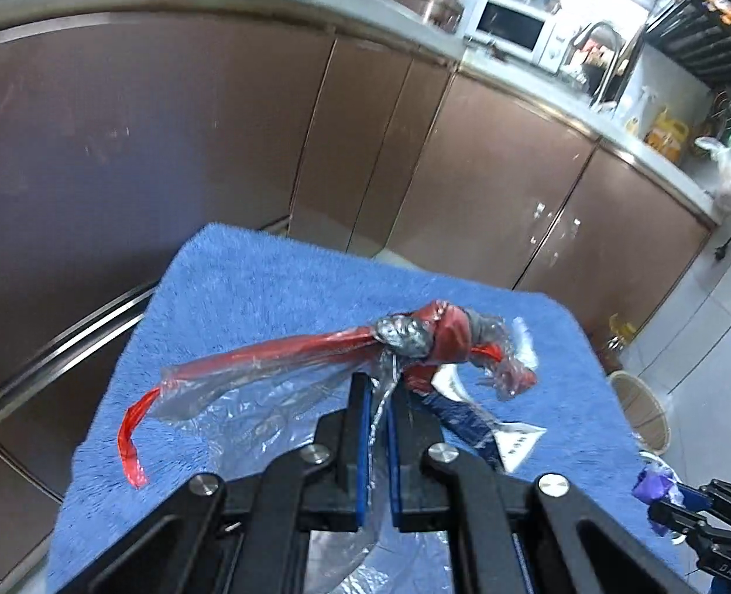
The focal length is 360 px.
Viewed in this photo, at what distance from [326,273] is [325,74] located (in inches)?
11.31

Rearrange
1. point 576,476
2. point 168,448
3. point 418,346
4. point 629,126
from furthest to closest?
point 629,126, point 576,476, point 168,448, point 418,346

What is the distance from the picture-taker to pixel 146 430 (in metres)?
0.224

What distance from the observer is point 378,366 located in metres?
0.112

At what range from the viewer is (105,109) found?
21.1 centimetres

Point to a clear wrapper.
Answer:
(244,392)

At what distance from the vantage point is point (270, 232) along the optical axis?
22.36 inches

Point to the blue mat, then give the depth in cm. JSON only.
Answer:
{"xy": [244, 281], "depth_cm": 37.8}

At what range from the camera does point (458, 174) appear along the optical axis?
3.267 feet

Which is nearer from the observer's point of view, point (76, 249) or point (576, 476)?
point (76, 249)

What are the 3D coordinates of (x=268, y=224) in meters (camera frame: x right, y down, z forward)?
(-0.156, -0.115, 0.552)

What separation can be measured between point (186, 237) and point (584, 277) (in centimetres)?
103.5

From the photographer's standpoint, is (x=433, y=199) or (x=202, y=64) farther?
(x=433, y=199)

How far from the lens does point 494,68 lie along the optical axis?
2.586 ft

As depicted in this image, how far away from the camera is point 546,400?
1.216 feet

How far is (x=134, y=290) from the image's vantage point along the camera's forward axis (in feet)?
1.186

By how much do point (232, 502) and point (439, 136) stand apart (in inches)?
42.02

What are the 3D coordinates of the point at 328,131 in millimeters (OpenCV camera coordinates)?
(-63, -269, 543)

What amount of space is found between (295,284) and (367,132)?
1.355 ft
